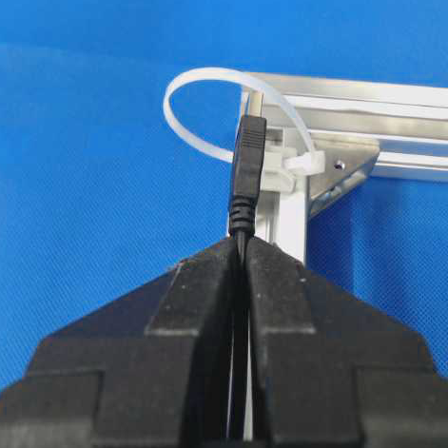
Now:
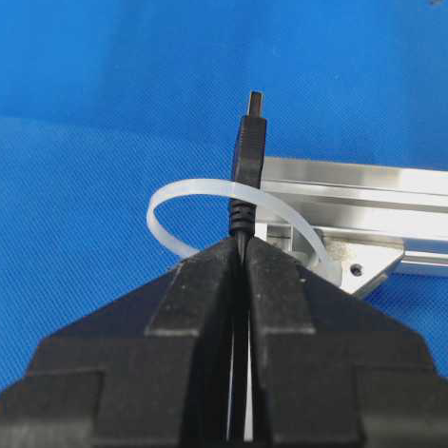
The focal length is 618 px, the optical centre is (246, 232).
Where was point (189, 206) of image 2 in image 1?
[194, 120]
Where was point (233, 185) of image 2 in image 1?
[235, 71]
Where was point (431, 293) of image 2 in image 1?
[404, 193]
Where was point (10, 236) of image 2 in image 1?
[37, 143]
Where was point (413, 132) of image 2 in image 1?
[392, 60]
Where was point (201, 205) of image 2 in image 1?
[204, 119]
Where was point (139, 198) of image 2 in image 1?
[149, 112]
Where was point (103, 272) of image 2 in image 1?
[119, 173]
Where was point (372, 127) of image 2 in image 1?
[356, 56]
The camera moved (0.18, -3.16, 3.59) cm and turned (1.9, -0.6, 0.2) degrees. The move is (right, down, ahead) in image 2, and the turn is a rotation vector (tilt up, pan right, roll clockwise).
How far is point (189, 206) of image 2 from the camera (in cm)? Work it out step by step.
Same point in image 1: (194, 120)
Lens distortion: small
Without the rotation = (194, 120) rotated by (-1.9, 0.6, -0.2) degrees = (200, 141)
Shift in y = 141 - 206 = -65 px
Pixels from centre = 141 - 232 = -91 px
Depth = (focal length * move down - pixels from centre * move ahead) / shift = (618 * (-3.16) - (-91) * 3.59) / (-65) = (-1952.88 - (-326.69)) / (-65) = -1626.19 / (-65) = 25.0 cm
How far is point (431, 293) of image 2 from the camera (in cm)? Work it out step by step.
Same point in image 1: (404, 193)
Lens distortion: small
Without the rotation = (404, 193) rotated by (-1.9, 0.6, -0.2) degrees = (411, 213)
Shift in y = 213 - 293 = -80 px
Pixels from centre = 213 - 232 = -19 px
Depth = (focal length * move down - pixels from centre * move ahead) / shift = (618 * (-3.16) - (-19) * 3.59) / (-80) = (-1952.88 - (-68.21)) / (-80) = -1884.67 / (-80) = 23.6 cm
